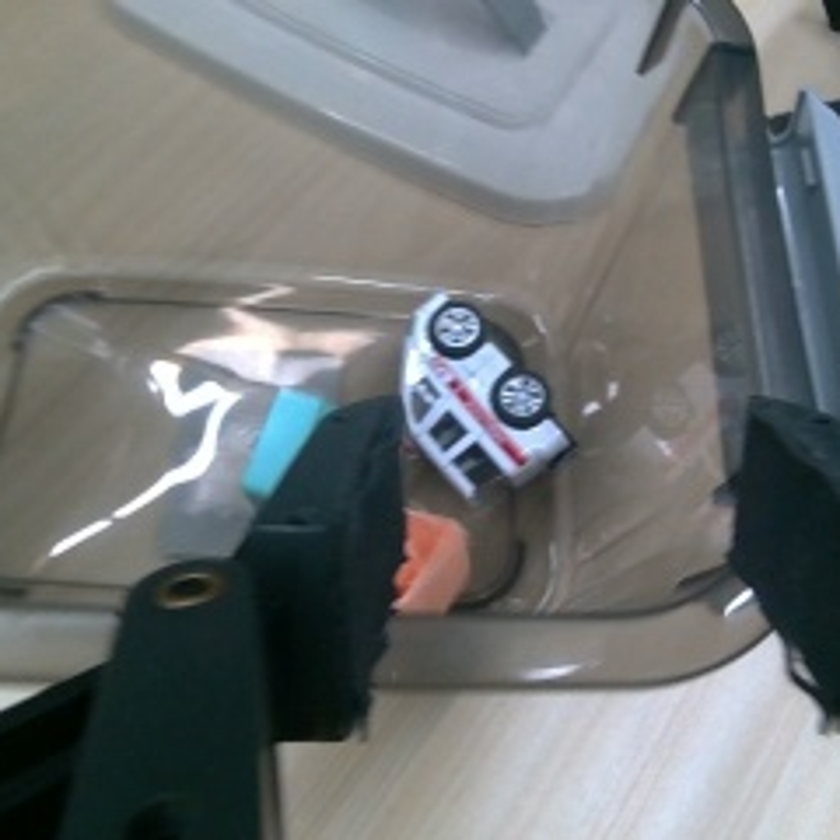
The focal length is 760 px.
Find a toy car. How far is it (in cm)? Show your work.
Location: (484, 397)
Edges: (411, 326), (529, 478)
Size in pixels = √((529 - 411)² + (478 - 326)²) = 192 px
True size ≈ 5.7 cm
Distance from the camera = focal length × true size / size in pixels = 760 × 5.7 / 192 = 22.6 cm
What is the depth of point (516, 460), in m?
0.217
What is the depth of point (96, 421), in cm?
24.8
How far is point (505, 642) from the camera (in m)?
0.110
